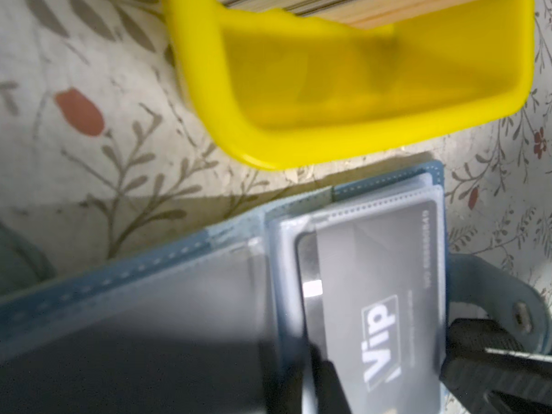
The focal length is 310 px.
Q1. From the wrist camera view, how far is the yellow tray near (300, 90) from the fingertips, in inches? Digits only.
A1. 3.2

